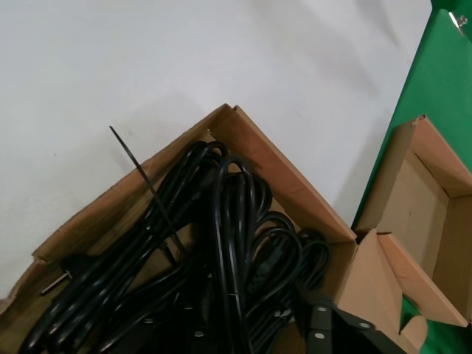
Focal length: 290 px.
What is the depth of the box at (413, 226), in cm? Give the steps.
Real size ≈ 26.5 cm
Opposite edges: (413, 121), (413, 301)
Apparent size = 301 - 121 = 180 px
Distance from the camera = focal length * real size / apparent size = 290 * 26.5 / 180 = 42.7 cm
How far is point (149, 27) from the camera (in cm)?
28.9
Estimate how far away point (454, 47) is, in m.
0.728
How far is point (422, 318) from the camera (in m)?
0.387
